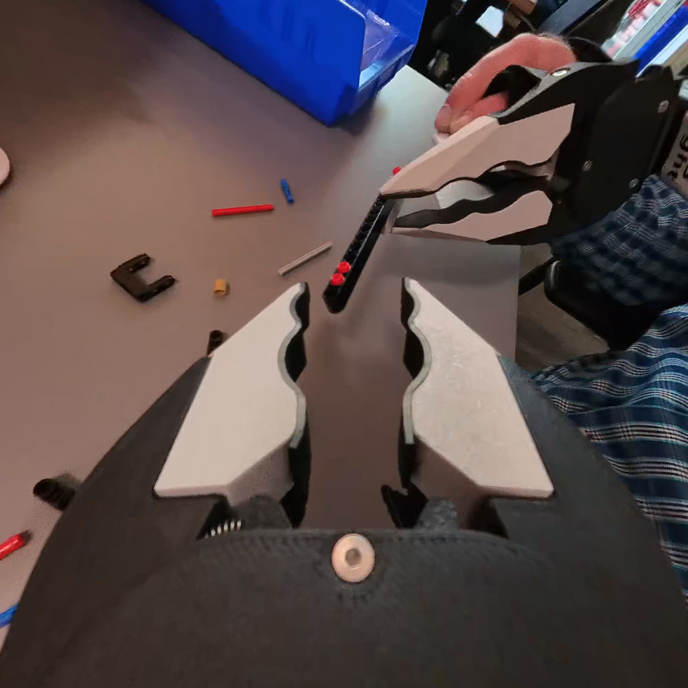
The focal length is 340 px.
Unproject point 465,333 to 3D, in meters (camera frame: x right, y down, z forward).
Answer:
(0.036, -0.004, 0.101)

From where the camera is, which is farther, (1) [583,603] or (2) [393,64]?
(2) [393,64]

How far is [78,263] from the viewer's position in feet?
0.666

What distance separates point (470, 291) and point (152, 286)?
0.262m

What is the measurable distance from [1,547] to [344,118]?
1.399 feet

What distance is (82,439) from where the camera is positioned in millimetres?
171

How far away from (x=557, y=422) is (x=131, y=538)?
8.3 centimetres

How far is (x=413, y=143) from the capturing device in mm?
402

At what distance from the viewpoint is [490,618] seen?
1.79 inches

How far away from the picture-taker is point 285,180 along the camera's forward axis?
0.294 m

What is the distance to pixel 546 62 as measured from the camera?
180 millimetres

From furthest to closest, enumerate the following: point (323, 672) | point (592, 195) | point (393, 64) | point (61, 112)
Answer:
1. point (393, 64)
2. point (61, 112)
3. point (592, 195)
4. point (323, 672)

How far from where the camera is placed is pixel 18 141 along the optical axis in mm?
220

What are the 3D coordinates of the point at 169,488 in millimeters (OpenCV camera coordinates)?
(-31, 26, 65)

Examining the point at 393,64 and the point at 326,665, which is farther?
the point at 393,64

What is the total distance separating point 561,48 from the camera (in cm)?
17.7

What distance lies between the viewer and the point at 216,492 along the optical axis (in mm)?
65

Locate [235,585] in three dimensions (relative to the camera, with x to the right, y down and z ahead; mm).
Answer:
(-14, 32, 50)

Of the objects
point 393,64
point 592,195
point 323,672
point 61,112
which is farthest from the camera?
point 393,64

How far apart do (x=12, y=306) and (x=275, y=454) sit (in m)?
0.197

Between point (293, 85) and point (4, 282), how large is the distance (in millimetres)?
298

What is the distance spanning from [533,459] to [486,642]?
33 millimetres
